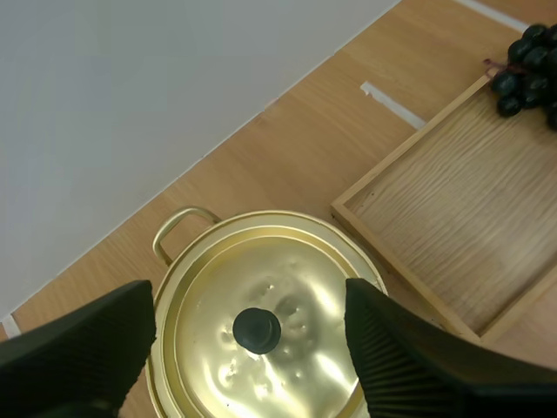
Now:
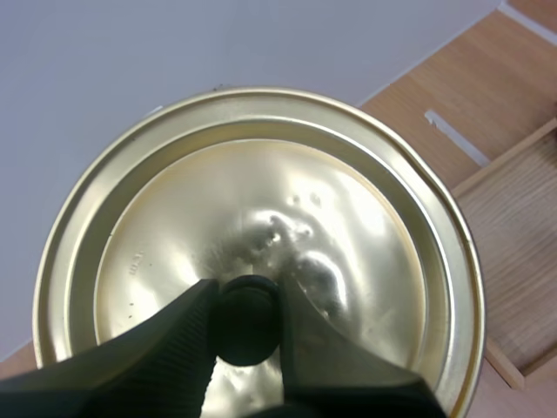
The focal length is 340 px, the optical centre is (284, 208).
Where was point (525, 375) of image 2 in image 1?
[481, 336]
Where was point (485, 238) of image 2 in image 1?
[429, 199]
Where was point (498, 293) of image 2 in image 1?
[447, 254]
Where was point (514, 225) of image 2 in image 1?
[457, 184]
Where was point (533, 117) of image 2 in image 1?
[465, 79]
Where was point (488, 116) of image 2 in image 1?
[423, 82]
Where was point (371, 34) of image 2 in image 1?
[289, 1]
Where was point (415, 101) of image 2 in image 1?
[350, 75]
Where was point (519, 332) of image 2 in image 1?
[472, 292]
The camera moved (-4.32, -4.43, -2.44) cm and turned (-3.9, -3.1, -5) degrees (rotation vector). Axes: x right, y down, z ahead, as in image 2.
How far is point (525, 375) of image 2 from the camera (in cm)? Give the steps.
In image 1: (481, 336)
Lens distortion: small
Without the rotation = (481, 336) rotated by (3.9, 3.1, 5) degrees = (490, 331)
Shift in y = 331 − 375 = -44 px
Pixels from centre = 331 − 208 = 123 px
Depth = (focal length × move down − pixels from centre × move ahead) ÷ shift = (340 × (-4.43) − 123 × (-2.44)) ÷ (-44) = (-1506.2 − (-300.12)) ÷ (-44) = -1206.08 ÷ (-44) = 27.4 cm
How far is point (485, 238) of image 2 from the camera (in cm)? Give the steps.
In image 1: (429, 199)
Lens distortion: small
Without the rotation = (429, 199) rotated by (3.9, 3.1, 5) degrees = (453, 189)
Shift in y = 189 − 238 = -49 px
Pixels from centre = 189 − 208 = -19 px
Depth = (focal length × move down − pixels from centre × move ahead) ÷ shift = (340 × (-4.43) − (-19) × (-2.44)) ÷ (-49) = (-1506.2 − 46.36) ÷ (-49) = -1552.56 ÷ (-49) = 31.7 cm
